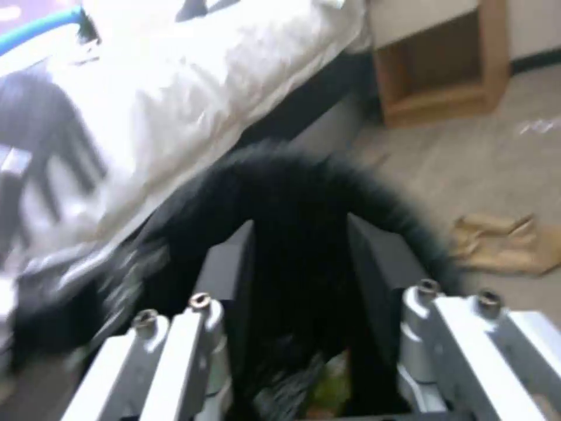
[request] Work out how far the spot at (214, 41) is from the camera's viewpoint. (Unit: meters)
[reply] It's roughly 0.762 meters from the lens.
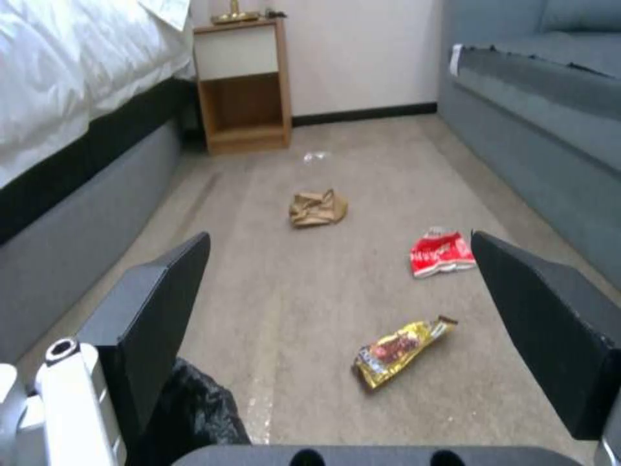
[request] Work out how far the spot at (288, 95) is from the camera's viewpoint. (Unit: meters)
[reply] It's roughly 1.688 meters from the lens.
